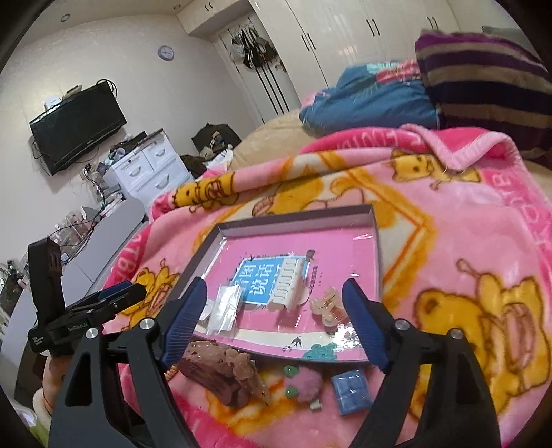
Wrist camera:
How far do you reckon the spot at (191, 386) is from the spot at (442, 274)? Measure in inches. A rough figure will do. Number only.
14
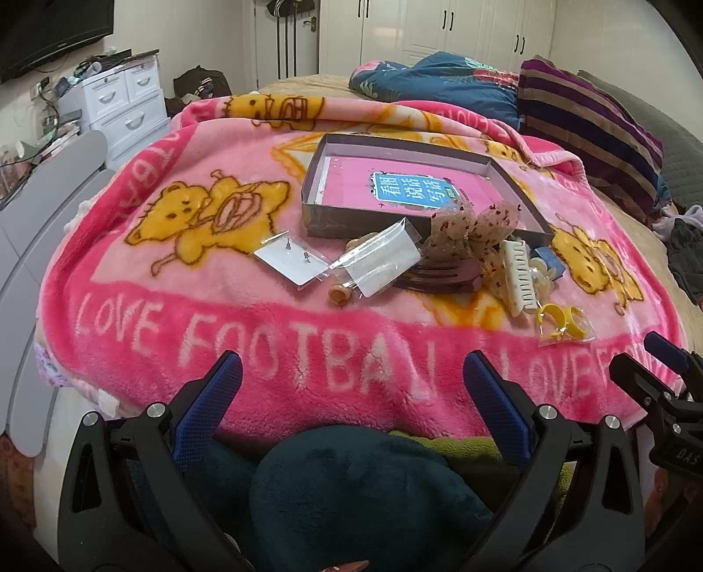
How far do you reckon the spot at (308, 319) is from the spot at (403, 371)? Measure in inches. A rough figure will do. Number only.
3
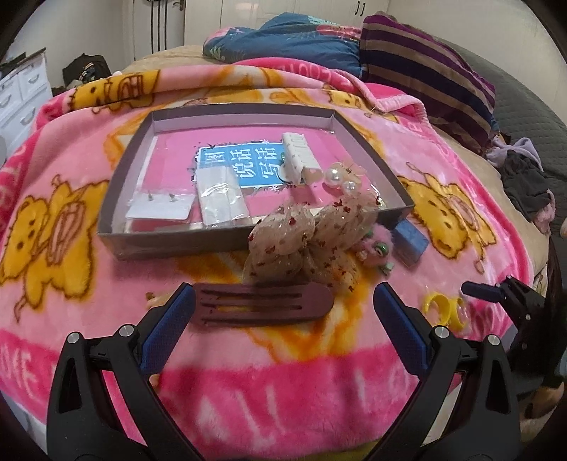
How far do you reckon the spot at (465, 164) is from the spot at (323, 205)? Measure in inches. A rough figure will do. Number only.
19
